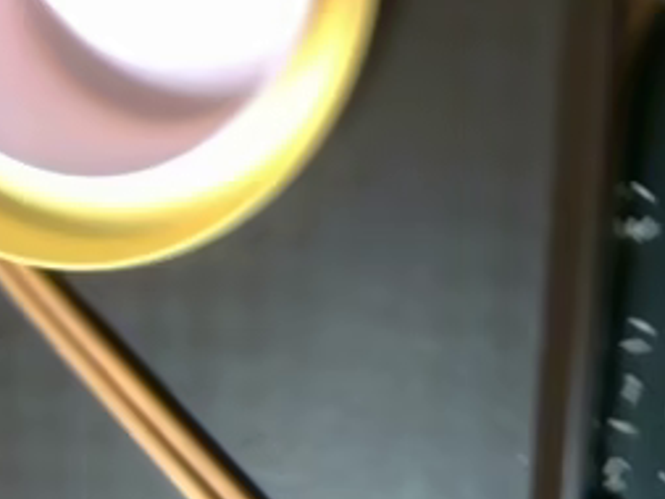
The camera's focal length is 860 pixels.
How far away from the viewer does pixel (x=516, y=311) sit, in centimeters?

~25.9 centimeters.

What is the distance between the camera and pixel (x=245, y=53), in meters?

~0.268 meters.

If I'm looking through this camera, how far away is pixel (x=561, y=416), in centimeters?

~25.8 centimeters.

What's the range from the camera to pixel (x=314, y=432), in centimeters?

~28.1 centimeters.

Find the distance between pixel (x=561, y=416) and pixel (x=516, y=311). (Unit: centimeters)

~3.6 centimeters.

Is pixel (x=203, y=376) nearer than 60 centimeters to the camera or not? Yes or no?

Yes.

